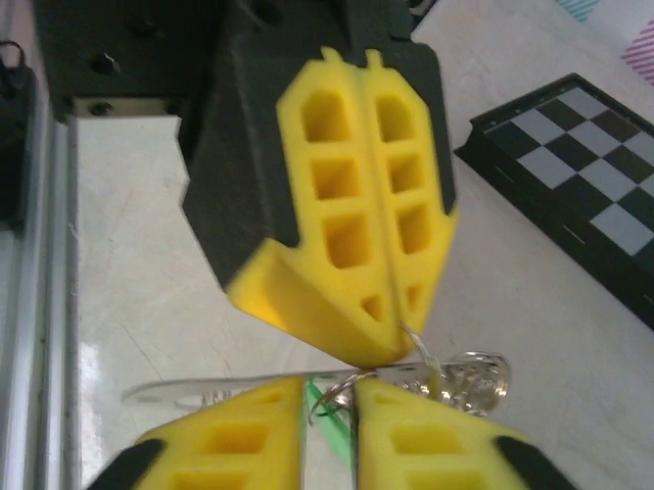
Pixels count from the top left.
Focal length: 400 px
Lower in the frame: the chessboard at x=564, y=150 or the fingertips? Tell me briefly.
The fingertips are lower in the frame.
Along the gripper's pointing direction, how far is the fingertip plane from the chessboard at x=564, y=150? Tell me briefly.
Around 31.0 cm forward.
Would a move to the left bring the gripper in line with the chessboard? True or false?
false
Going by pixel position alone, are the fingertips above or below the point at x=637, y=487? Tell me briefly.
In the shot, the fingertips are above the point at x=637, y=487.
